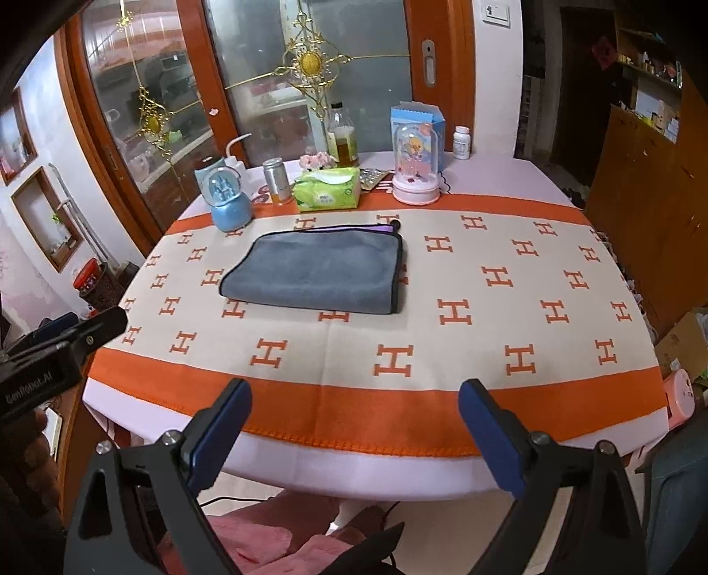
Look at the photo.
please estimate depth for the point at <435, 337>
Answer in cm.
The depth is 35.0 cm.
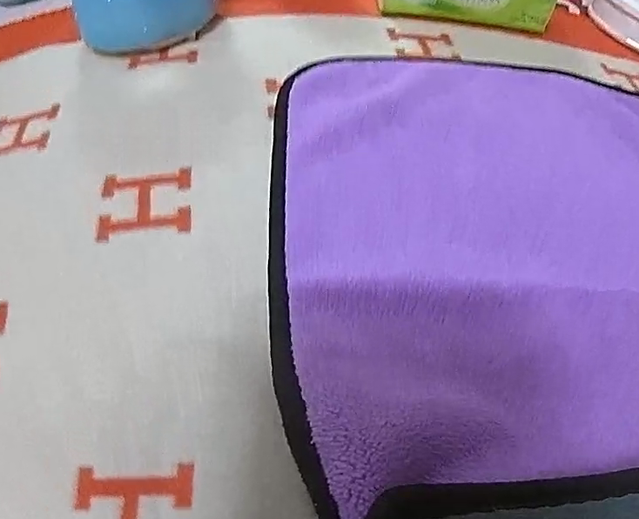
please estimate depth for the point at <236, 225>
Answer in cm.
The depth is 24.3 cm.
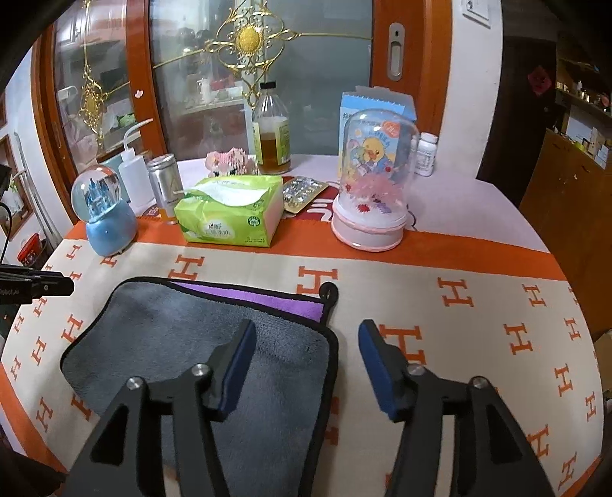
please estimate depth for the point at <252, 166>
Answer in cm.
The depth is 40.2 cm.
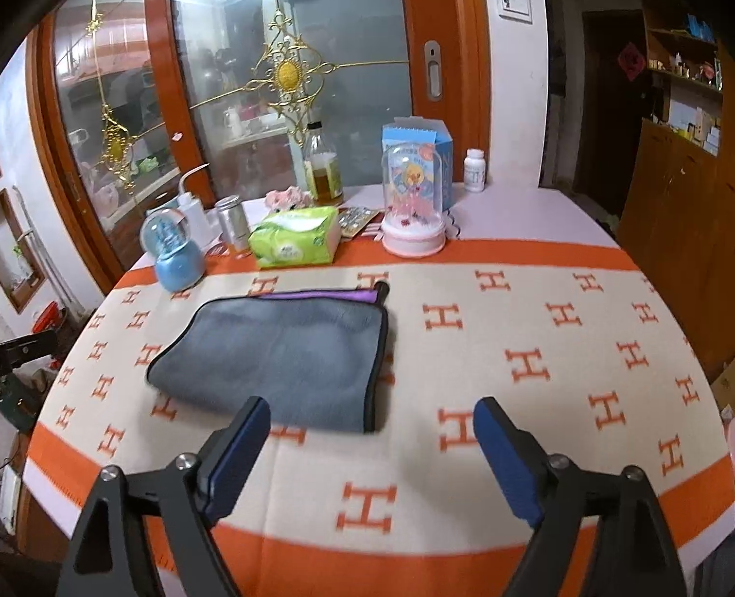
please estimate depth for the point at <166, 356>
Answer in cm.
The depth is 32.3 cm.
